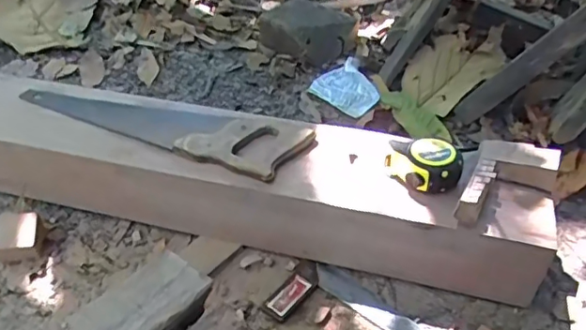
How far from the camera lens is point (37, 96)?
0.962 m

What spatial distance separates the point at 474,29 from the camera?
48.57 inches

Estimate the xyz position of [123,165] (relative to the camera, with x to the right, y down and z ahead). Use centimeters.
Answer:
(-25.7, 0.1, 82.1)

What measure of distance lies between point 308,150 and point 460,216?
253 millimetres

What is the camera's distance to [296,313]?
2.611 feet

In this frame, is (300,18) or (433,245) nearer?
(433,245)

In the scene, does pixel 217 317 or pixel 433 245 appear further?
pixel 433 245

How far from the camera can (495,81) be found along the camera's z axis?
1016mm

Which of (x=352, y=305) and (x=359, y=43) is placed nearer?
(x=352, y=305)

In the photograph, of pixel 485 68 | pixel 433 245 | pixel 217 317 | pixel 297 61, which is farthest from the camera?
pixel 297 61

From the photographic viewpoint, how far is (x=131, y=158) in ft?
2.707

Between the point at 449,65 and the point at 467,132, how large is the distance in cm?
17.3

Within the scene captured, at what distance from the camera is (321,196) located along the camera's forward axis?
29.55 inches

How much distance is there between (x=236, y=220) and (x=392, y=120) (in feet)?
1.371

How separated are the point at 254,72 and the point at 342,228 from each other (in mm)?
624

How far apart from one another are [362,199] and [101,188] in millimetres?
432

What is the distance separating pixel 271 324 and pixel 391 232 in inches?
8.68

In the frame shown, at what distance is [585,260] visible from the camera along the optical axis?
841 millimetres

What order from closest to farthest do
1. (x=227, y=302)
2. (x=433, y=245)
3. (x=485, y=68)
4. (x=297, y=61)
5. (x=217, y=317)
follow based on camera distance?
1. (x=217, y=317)
2. (x=433, y=245)
3. (x=227, y=302)
4. (x=485, y=68)
5. (x=297, y=61)

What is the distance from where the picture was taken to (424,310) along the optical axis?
0.782 meters

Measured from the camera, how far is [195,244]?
896mm

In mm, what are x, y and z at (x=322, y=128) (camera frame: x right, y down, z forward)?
(46, -57, 849)

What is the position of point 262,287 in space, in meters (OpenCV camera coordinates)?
(-0.047, 0.189, 0.836)
